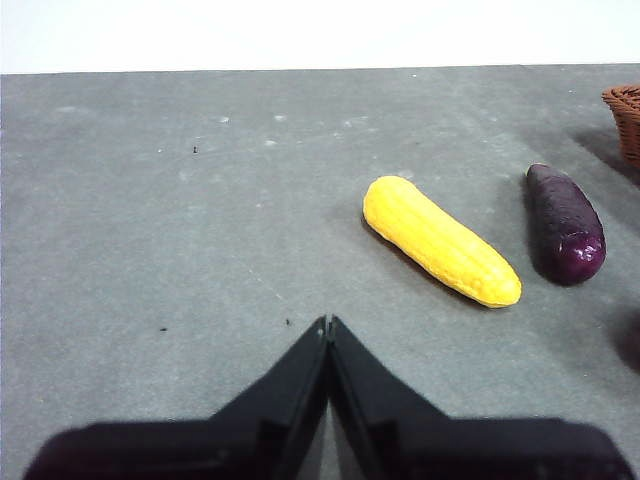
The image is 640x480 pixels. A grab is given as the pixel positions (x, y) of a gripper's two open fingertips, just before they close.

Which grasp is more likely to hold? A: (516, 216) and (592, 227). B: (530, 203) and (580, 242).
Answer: A

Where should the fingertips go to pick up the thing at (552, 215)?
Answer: [[511, 206], [607, 246]]

